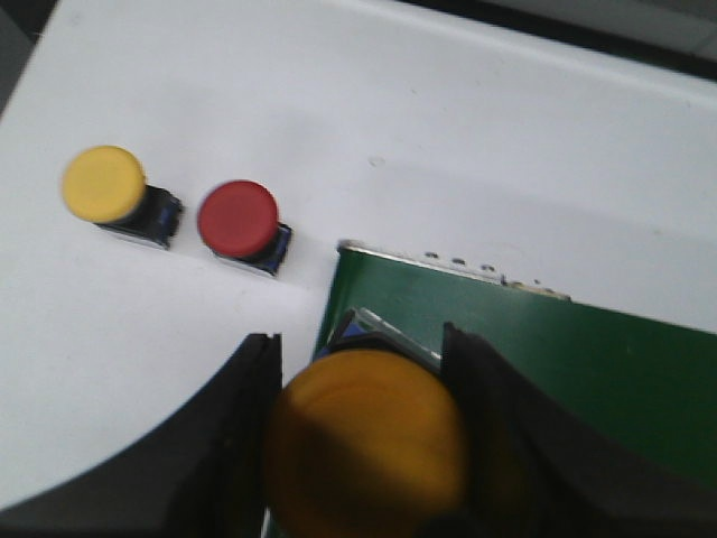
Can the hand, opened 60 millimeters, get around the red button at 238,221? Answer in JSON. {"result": true}
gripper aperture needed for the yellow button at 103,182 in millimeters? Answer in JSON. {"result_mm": 37}
